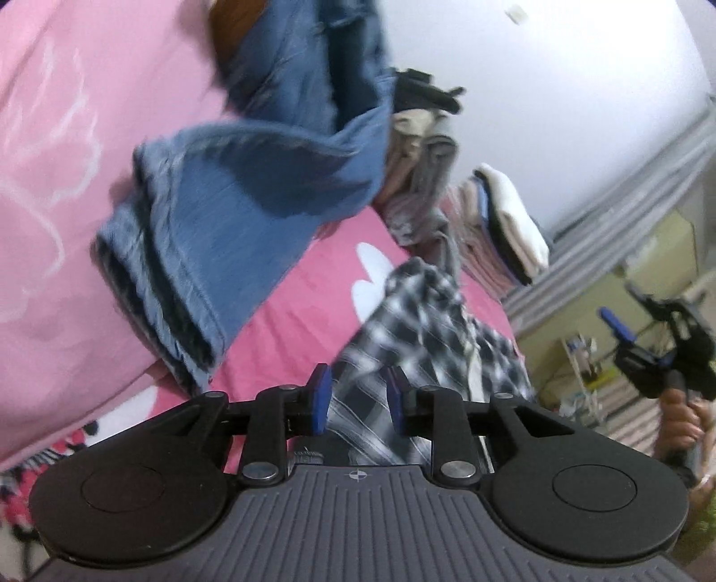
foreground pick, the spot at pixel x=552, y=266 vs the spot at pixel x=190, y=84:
the spot at pixel x=190, y=84
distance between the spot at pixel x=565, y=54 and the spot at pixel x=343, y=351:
1837 millimetres
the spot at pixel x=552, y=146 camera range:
1444 millimetres
